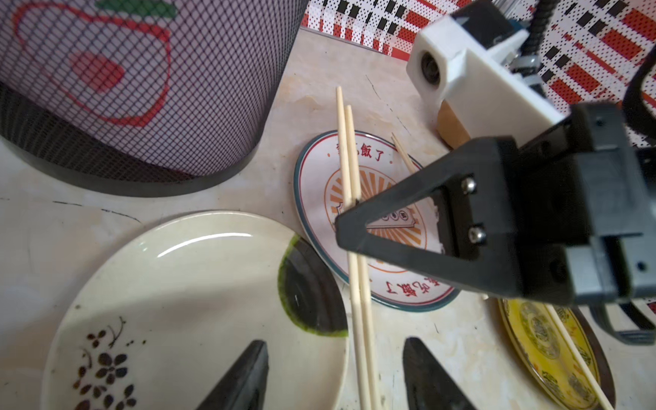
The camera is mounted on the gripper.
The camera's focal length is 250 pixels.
depth check: the teal-rimmed plate at (313, 187) vs point (212, 141), which is farther
Answer:
the teal-rimmed plate at (313, 187)
Work out whether point (65, 80) or point (320, 304) is the more distant one.
Answer:
point (320, 304)
From the camera's point of view, is point (244, 255) more than 0.4m away? True or false?
Answer:
false
Would you say point (203, 374) or point (221, 137) is farther from the camera?
Answer:
point (221, 137)
How far are point (203, 374) and the teal-rimmed plate at (313, 187) from each other?
Answer:
0.157m
